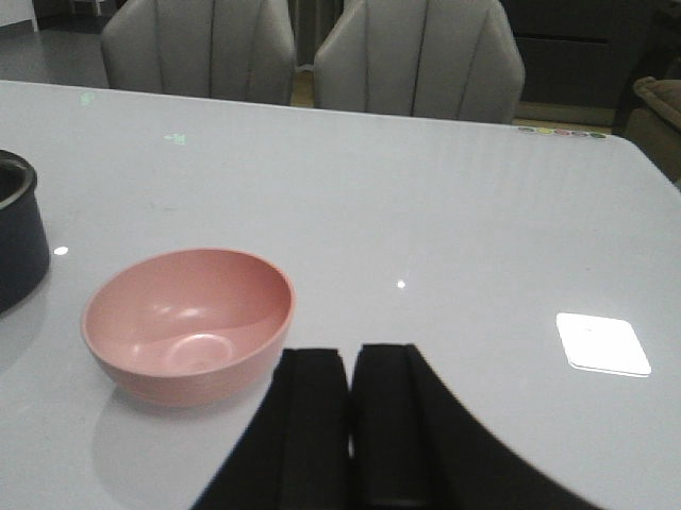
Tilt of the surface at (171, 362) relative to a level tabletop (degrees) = 4
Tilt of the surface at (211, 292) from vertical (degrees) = 28
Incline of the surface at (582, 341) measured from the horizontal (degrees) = 0
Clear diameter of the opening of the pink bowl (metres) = 0.126
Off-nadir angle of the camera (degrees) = 57
